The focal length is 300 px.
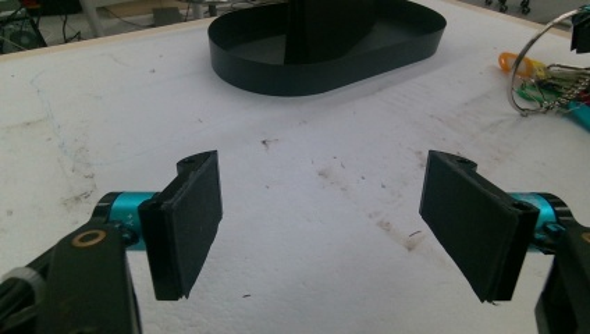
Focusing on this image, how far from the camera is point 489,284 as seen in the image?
73 mm

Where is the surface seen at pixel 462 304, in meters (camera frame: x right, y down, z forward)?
(0.081, 0.066, 0.144)

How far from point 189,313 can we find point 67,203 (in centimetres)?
10.5

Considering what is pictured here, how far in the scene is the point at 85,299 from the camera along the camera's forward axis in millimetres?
50

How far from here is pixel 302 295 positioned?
144 mm

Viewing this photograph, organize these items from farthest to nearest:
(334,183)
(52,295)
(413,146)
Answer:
1. (413,146)
2. (334,183)
3. (52,295)

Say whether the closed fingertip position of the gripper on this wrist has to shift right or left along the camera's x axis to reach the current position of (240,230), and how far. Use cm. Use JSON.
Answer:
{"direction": "left", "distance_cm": 4.0}

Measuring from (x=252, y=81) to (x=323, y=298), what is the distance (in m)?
0.19

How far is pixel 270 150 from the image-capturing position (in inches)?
8.59

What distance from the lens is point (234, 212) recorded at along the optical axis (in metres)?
0.18

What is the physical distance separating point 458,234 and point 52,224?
19.7 cm

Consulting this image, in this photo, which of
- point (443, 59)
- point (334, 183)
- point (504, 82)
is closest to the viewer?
point (334, 183)

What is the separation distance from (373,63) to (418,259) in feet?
0.66

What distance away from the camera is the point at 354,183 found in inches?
7.82

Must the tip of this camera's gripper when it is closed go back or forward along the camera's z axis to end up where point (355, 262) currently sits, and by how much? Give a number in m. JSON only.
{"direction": "forward", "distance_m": 0.044}

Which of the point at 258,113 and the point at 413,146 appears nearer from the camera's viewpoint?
the point at 413,146

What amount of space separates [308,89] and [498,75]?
0.22 meters

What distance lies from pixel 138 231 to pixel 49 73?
0.985 feet

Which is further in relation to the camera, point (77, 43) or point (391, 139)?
point (77, 43)

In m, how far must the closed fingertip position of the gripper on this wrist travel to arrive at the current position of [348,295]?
0.07

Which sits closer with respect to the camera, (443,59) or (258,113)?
(258,113)

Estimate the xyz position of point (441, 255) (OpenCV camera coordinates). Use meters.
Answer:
(0.080, 0.048, 0.163)

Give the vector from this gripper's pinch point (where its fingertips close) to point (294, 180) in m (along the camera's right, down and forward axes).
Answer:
(-0.010, 0.001, 0.085)

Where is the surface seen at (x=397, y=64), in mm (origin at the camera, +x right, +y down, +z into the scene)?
(108, -108, 319)

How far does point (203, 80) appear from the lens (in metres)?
0.29

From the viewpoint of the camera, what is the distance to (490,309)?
5.64 inches

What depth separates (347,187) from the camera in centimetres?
19.6
